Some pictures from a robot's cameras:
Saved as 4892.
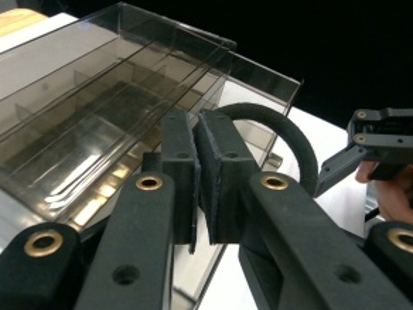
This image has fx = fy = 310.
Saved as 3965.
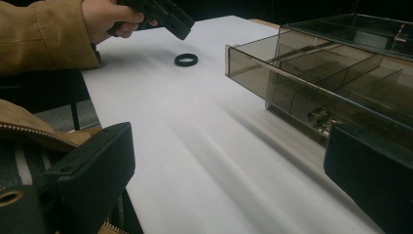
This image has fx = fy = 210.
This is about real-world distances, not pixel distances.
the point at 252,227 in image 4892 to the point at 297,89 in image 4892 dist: 23 cm
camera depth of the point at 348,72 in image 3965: 18 cm
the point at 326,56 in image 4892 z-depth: 80 cm
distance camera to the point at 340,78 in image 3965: 18 cm
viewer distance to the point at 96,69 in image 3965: 39 cm
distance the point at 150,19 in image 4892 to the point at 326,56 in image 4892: 62 cm
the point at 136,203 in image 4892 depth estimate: 7 cm
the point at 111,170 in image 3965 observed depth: 7 cm
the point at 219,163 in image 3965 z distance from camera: 21 cm
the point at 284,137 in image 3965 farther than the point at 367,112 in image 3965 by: 13 cm
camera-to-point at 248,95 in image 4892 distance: 31 cm
